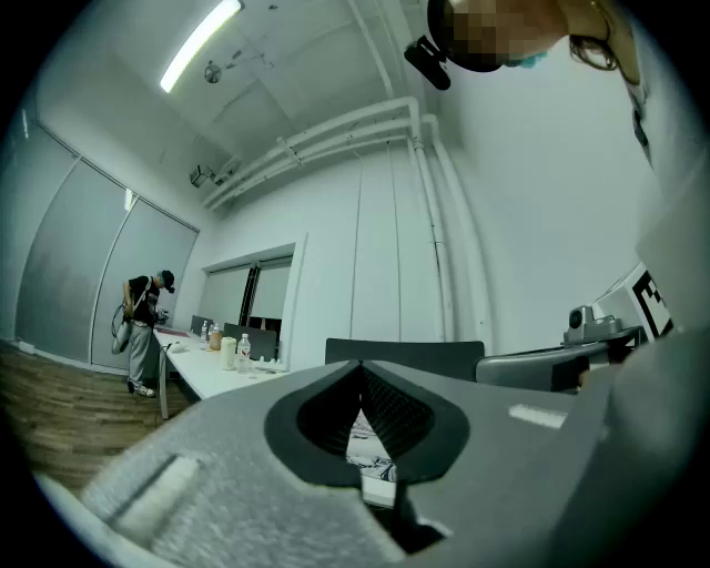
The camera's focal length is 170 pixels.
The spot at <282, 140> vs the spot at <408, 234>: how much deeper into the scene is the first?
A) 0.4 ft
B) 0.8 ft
B
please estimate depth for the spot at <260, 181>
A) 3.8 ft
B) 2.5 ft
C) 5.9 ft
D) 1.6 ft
C
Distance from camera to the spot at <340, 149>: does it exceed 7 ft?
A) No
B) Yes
A
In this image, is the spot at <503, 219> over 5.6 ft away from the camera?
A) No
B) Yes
A
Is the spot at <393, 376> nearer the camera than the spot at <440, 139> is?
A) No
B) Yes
B
